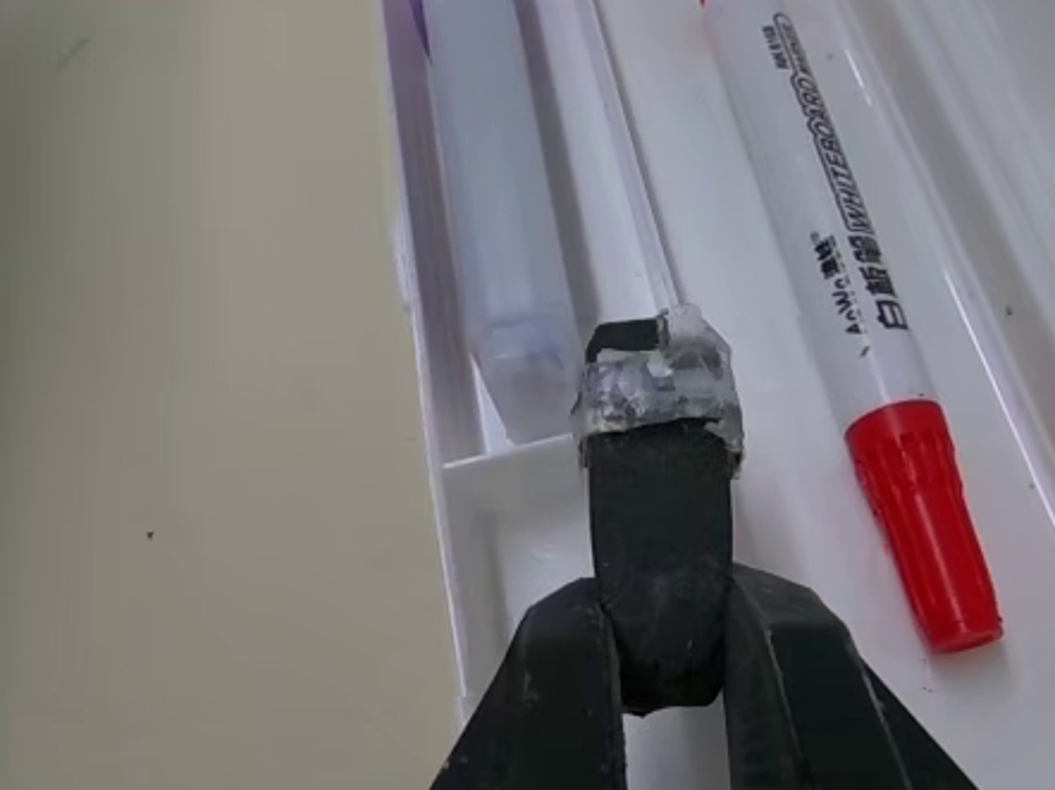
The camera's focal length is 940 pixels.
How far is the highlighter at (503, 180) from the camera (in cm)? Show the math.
Physical size ≈ 1.7 cm
Endpoints: (443, 192), (546, 172)
Apparent size = sqrt((546 - 443)^2 + (192 - 172)^2) = 105 px
Distance = focal length * physical size / apparent size = 940 * 1.7 / 105 = 15.2 cm
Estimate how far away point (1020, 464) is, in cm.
13.2
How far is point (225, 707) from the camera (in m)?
0.144
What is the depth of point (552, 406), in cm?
14.2
